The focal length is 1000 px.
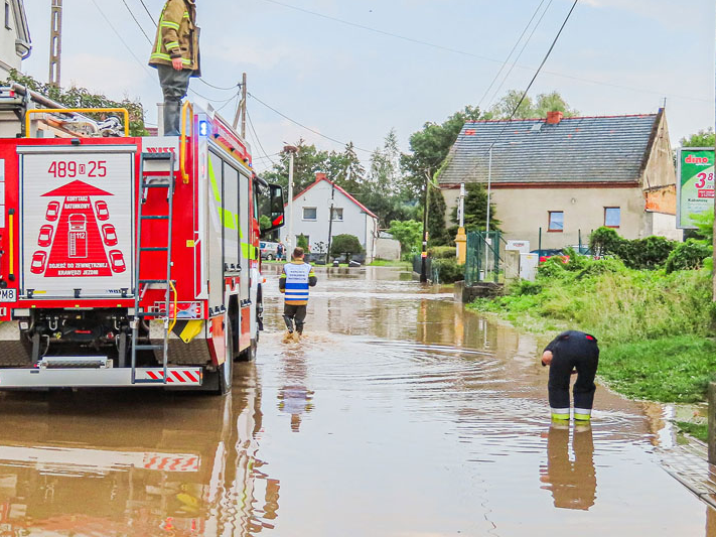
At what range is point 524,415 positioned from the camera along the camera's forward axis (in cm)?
1020

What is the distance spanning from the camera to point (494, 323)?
22102 mm

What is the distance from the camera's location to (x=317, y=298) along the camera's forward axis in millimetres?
30810

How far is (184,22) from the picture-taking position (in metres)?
11.2

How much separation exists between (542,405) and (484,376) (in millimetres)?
2457

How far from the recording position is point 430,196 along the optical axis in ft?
192

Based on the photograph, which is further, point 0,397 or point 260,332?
point 260,332

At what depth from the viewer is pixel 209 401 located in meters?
10.8

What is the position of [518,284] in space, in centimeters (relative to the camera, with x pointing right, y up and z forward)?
(459, -46, 2868)

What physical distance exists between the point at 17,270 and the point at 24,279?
11 centimetres

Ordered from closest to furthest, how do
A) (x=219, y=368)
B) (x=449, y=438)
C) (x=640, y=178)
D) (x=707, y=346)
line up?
1. (x=449, y=438)
2. (x=219, y=368)
3. (x=707, y=346)
4. (x=640, y=178)

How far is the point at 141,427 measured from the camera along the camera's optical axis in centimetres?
934

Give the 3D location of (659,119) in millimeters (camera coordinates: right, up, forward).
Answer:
(15941, 7892, 52727)

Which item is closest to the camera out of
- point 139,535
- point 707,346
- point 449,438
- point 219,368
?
point 139,535

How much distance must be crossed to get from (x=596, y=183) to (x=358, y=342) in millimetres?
35906

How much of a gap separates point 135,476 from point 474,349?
33.2ft

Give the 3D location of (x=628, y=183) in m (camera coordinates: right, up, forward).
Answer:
(13.66, 4.27, 50.31)

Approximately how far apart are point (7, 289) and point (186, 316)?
67.1 inches

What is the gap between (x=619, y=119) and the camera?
177 ft

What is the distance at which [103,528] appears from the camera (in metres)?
5.86

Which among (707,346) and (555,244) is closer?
(707,346)

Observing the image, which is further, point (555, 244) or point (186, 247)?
point (555, 244)

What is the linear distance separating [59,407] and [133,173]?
272cm
